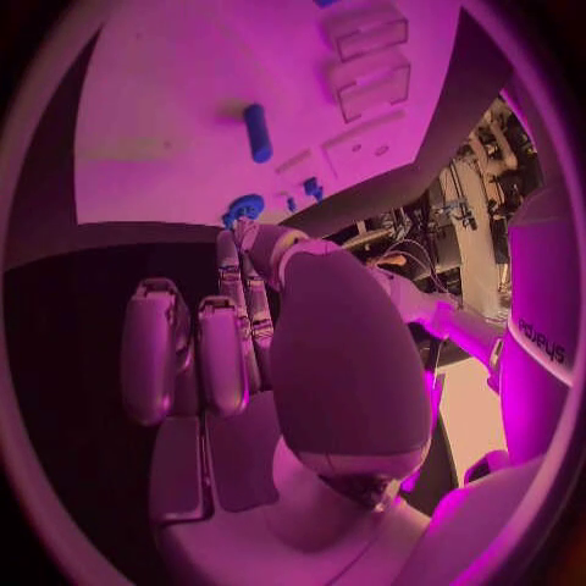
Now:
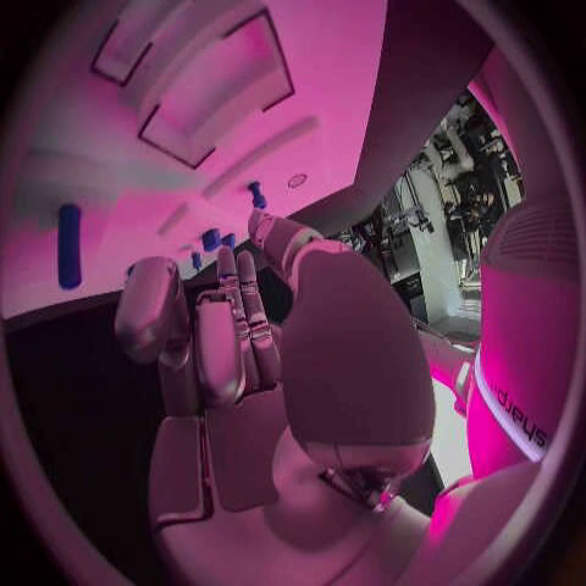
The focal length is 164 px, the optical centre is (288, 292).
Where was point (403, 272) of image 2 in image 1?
[444, 265]
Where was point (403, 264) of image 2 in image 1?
[445, 256]
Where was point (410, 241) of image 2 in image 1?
[453, 233]
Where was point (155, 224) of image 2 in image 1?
[281, 157]
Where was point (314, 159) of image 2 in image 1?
[396, 136]
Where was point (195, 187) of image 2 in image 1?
[323, 136]
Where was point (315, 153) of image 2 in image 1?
[398, 132]
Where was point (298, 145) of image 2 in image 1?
[391, 125]
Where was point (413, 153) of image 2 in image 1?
[460, 142]
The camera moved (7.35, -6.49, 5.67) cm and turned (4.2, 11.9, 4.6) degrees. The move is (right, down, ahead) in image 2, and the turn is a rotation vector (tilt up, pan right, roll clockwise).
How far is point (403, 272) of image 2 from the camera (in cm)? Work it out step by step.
Match in image 1: (444, 265)
Lens distortion: too large to triangulate
Estimated depth ≈ 128.7 cm
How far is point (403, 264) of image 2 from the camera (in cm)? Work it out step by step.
Match in image 1: (445, 256)
Lens distortion: too large to triangulate
Estimated depth ≈ 125.5 cm
